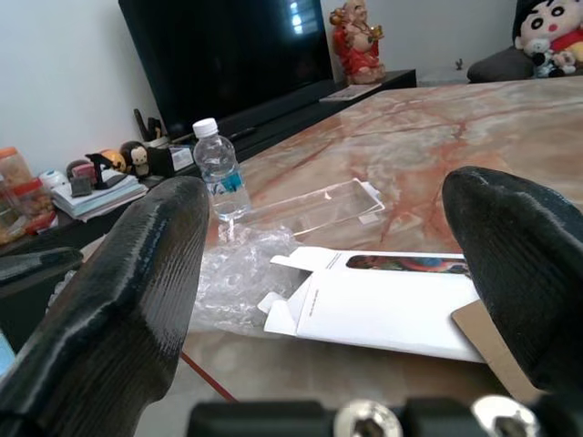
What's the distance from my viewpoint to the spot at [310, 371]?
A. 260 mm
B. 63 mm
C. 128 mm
A
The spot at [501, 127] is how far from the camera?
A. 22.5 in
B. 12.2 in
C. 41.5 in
A
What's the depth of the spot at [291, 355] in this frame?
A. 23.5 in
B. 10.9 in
B
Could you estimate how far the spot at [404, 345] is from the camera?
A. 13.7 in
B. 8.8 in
B
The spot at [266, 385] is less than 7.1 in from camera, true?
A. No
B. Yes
A
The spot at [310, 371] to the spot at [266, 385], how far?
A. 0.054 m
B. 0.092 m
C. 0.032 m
C
